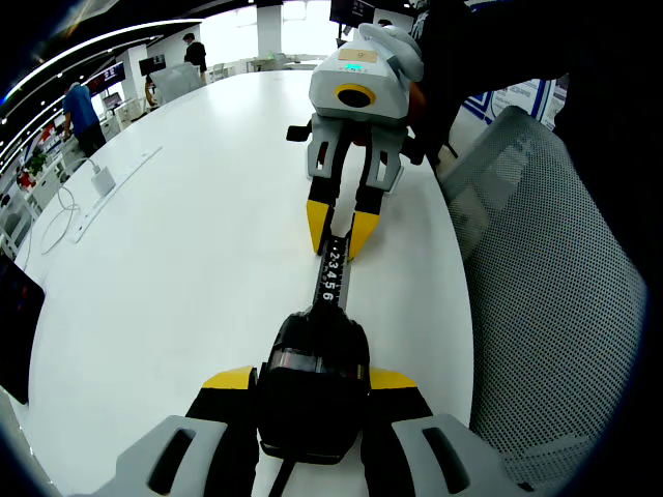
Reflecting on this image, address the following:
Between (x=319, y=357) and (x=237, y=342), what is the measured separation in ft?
0.338

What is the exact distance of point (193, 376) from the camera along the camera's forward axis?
0.453ft

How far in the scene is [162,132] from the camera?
1.452 feet

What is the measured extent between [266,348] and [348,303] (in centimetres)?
7.7

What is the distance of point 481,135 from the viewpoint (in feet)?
0.759

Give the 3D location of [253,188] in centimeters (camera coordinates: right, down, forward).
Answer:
(-8.5, -9.6, 26.7)

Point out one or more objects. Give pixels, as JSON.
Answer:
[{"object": "grey mesh chair", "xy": [550, 290]}]

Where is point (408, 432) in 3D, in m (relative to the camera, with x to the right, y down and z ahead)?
(0.028, 0.053, 0.050)

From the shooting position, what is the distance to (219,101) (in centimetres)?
58.2

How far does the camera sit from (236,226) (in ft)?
0.748

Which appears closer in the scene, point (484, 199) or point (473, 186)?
point (484, 199)

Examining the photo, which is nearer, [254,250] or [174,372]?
[174,372]

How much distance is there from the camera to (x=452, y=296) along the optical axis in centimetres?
19.2

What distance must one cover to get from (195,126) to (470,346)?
69.3cm

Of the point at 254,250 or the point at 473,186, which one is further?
the point at 473,186

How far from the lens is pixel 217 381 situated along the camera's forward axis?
8.3 cm

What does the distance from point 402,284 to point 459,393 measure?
0.119m

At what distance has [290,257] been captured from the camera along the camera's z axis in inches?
8.21
